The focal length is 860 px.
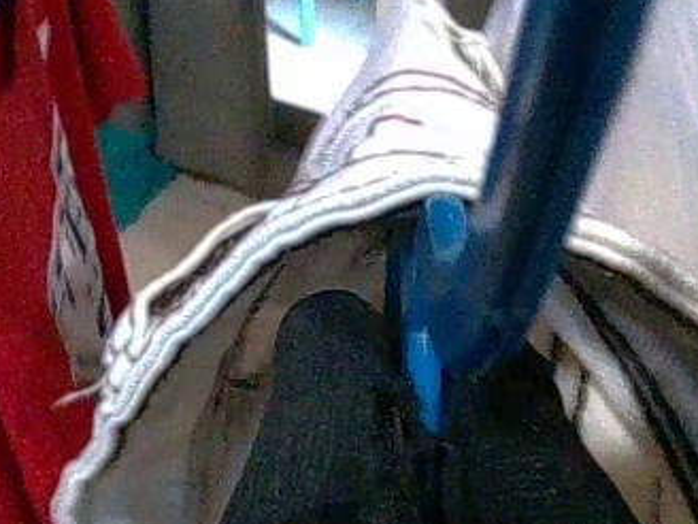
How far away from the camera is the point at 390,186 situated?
83mm

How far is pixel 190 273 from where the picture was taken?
91mm

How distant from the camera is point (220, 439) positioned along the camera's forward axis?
10.8 cm

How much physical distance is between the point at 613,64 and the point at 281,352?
0.037m

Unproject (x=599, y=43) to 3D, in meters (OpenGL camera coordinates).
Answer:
(0.019, 0.016, -0.064)

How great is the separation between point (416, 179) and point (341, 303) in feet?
0.045

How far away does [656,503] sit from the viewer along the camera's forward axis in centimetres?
10.2

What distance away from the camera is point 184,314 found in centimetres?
9.0

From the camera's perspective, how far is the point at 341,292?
0.085m

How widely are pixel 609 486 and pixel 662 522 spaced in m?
0.042

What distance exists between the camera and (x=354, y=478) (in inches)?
2.49

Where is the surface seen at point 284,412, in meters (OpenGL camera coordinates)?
(-0.005, -0.012, -0.071)

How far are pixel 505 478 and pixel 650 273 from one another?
0.025m

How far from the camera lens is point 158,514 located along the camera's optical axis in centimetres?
11.0

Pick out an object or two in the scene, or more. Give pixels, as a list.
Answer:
- blue hanger (547, 118)
